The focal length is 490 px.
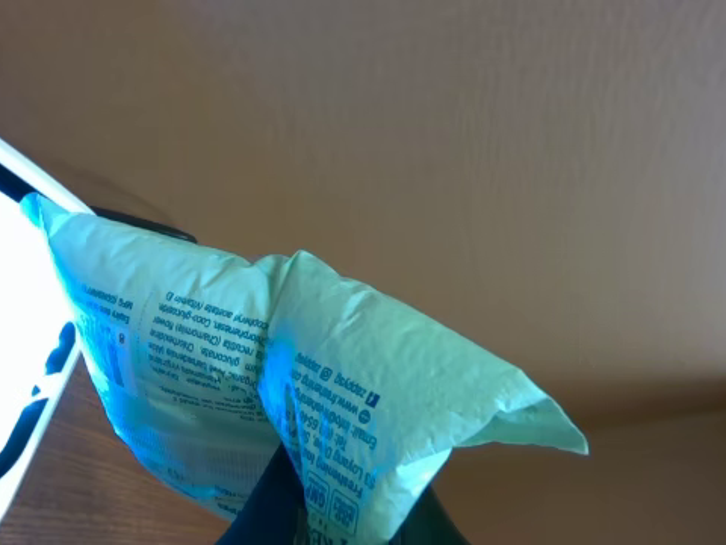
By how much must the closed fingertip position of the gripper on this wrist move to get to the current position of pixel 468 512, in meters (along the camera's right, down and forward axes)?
(0.158, 0.320, 0.633)

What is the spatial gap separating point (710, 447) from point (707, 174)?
2.133ft

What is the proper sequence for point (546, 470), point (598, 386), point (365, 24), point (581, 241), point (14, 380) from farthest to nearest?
point (546, 470)
point (598, 386)
point (581, 241)
point (365, 24)
point (14, 380)

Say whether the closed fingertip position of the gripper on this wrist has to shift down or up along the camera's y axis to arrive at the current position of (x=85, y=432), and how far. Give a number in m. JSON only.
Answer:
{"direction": "down", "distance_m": 0.052}

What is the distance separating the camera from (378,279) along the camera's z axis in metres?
0.335

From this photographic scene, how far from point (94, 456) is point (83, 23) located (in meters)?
0.216

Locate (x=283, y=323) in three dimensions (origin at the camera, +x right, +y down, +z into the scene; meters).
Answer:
(-0.014, 0.009, 0.083)

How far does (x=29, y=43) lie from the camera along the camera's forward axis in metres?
0.176

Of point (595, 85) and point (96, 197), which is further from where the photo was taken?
point (96, 197)

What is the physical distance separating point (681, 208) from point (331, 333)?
29.0 cm

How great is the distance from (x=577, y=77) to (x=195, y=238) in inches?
8.34

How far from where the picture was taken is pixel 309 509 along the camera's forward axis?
69 mm

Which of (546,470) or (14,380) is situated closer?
(14,380)

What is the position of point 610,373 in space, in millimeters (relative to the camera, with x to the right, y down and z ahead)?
(270, 110, 542)

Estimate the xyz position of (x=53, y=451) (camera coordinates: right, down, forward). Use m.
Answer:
(-0.154, 0.089, 0.238)

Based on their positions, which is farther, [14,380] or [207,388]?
[14,380]

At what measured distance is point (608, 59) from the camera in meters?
0.200

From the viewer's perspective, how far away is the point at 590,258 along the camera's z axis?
12.97 inches

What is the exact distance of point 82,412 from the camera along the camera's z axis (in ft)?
0.854

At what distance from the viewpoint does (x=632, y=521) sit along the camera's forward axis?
69.9 cm

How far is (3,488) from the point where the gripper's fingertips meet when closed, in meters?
0.121

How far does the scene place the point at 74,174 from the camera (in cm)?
23.4

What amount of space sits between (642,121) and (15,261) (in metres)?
0.258

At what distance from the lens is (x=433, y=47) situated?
0.190 meters

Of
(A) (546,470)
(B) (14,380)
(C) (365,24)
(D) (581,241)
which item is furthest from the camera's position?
(A) (546,470)

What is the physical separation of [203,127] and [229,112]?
0.050 feet

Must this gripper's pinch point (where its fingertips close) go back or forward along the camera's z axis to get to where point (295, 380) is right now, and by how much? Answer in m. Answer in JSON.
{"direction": "back", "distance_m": 0.018}
